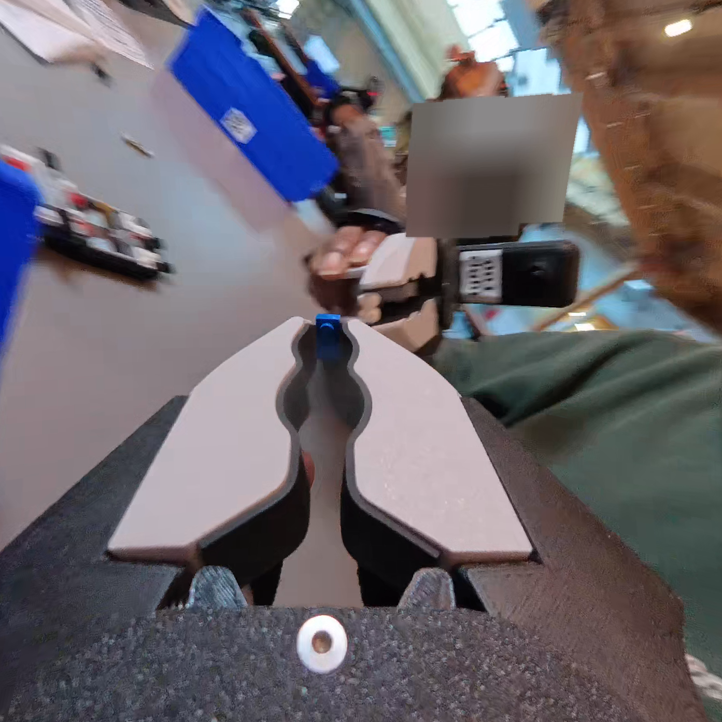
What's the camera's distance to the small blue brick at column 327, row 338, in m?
0.137 m
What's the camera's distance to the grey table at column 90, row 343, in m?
0.209 m
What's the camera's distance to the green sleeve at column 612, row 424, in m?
0.346 m
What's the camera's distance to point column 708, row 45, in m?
3.651 m
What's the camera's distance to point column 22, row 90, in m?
0.275 m
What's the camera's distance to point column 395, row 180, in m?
1.021 m
